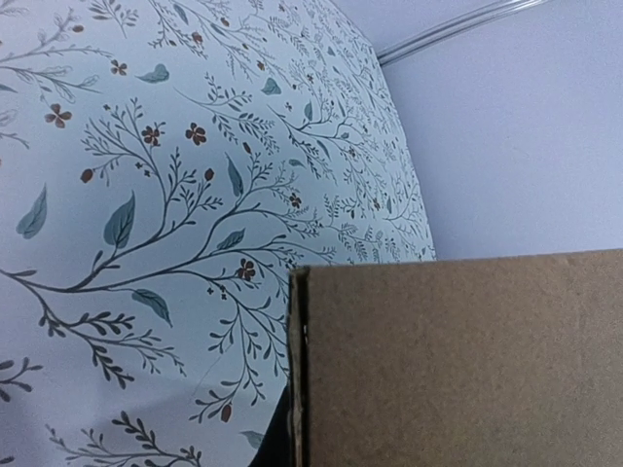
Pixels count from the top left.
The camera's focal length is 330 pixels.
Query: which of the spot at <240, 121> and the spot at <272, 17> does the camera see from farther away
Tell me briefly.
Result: The more distant is the spot at <272, 17>.
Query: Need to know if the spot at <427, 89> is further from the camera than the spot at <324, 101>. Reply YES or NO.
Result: YES
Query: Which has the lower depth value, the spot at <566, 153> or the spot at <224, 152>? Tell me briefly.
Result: The spot at <224, 152> is nearer.
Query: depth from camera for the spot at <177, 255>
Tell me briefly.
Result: It's 6.8 inches away.
